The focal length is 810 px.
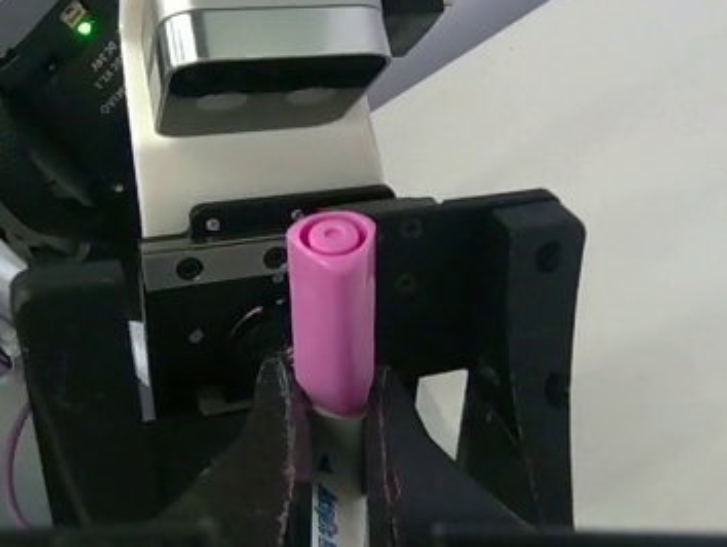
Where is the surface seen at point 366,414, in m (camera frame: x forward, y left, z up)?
(0.123, 0.000, -0.021)

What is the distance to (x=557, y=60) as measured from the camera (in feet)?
2.212

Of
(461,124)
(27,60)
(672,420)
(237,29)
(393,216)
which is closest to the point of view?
(237,29)

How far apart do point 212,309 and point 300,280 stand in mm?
72

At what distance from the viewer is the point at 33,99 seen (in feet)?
0.696

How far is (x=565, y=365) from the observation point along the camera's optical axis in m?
0.195

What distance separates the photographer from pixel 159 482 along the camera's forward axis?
16.8 cm

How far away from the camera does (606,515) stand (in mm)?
452

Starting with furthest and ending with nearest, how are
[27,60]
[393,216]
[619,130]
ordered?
[619,130] → [27,60] → [393,216]

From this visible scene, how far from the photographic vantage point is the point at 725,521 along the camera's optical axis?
42.5cm

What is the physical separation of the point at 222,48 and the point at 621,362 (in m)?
0.414

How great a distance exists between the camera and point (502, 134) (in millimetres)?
652

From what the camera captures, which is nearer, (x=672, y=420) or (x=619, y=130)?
(x=672, y=420)

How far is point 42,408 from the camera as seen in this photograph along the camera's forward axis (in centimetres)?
15.4

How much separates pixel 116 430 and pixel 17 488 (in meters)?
0.560

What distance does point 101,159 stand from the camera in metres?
0.225

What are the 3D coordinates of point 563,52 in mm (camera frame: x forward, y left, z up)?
(677, -168, 185)

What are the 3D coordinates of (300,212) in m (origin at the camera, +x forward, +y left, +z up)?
(0.191, 0.015, 0.014)

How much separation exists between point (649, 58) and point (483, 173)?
0.521ft

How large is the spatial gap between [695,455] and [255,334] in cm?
35.2

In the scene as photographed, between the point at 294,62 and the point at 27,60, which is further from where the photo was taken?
the point at 27,60

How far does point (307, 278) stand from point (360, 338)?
0.013 meters

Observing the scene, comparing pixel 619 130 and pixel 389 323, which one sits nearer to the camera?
pixel 389 323
